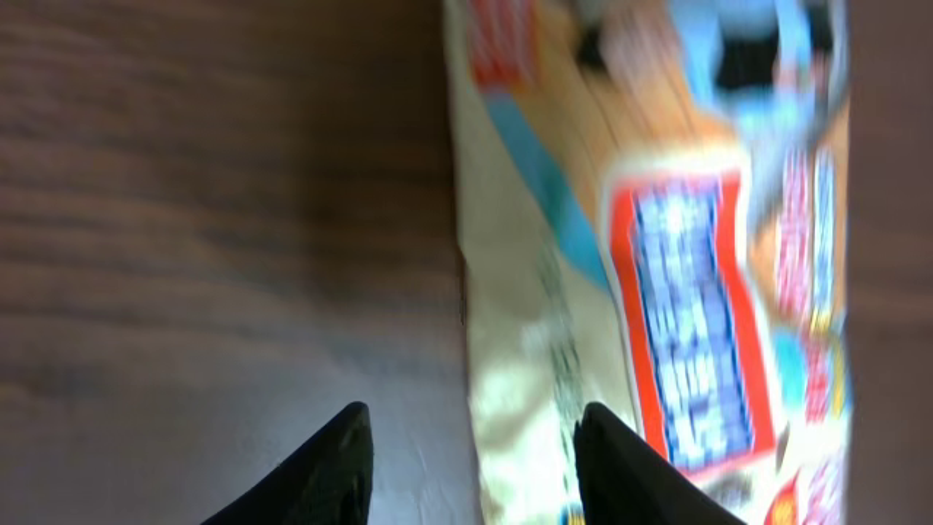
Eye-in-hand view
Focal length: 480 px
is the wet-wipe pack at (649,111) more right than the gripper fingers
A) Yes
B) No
A
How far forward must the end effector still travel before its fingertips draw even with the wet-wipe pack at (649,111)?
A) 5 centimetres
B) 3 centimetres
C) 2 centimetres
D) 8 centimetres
A
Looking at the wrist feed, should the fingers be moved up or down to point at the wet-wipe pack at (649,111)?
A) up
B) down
A
